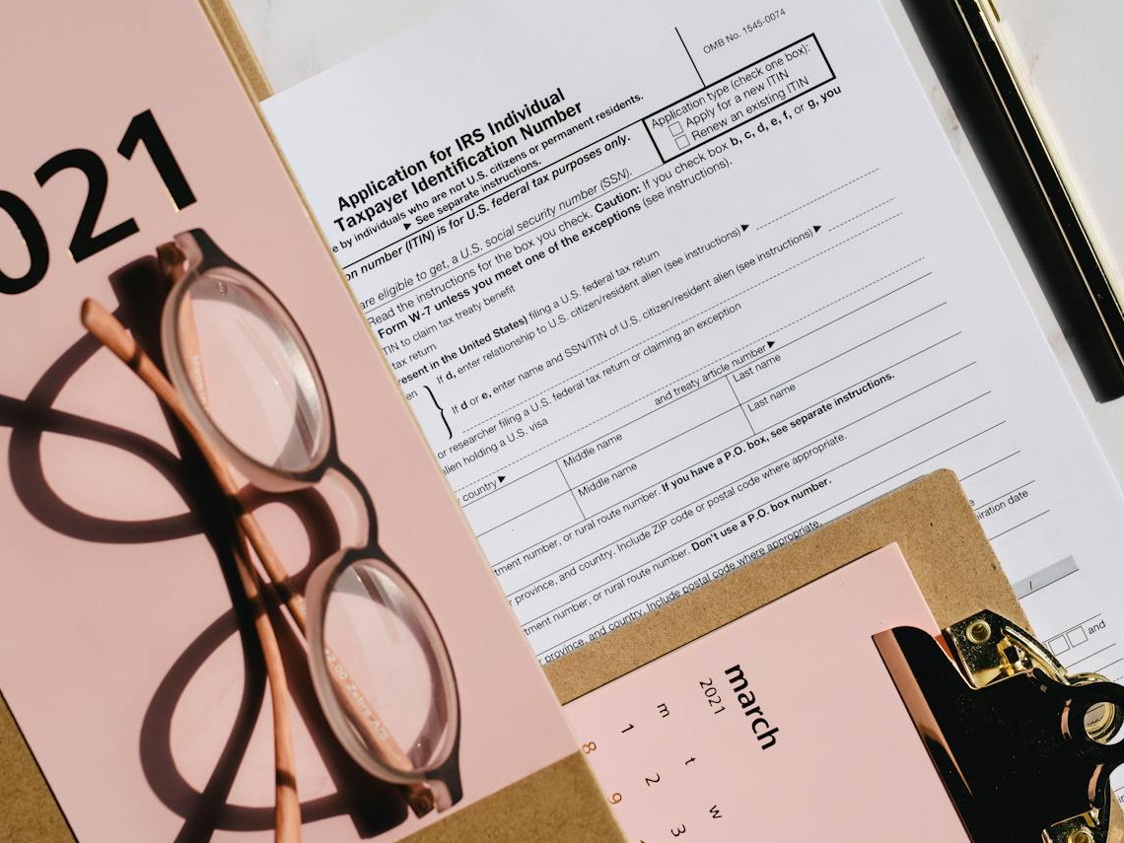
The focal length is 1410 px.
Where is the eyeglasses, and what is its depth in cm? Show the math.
Location: (308, 473)
Edge pixels: (177, 235), (421, 808)
Apparent size = √((421 - 177)² + (808 - 235)²) = 623 px
Physical size ≈ 13.5 cm
Depth = focal length × physical size / apparent size = 1410 × 13.5 / 623 = 30.6 cm
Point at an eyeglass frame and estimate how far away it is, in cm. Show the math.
Location: (306, 479)
Edge pixels: (186, 235), (442, 808)
Apparent size = √((442 - 186)² + (808 - 235)²) = 628 px
Physical size ≈ 13.5 cm
Depth = focal length × physical size / apparent size = 1410 × 13.5 / 628 = 30.3 cm
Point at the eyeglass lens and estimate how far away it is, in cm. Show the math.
Location: (391, 661)
Edge pixels: (351, 562), (435, 767)
Apparent size = √((435 - 351)² + (767 - 562)²) = 222 px
Physical size ≈ 4.8 cm
Depth = focal length × physical size / apparent size = 1410 × 4.8 / 222 = 30.5 cm
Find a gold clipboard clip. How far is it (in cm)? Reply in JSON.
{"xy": [1016, 747], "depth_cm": 37.0}
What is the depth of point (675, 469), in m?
0.441
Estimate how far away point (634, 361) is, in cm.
44.2
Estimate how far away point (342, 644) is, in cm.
30.6
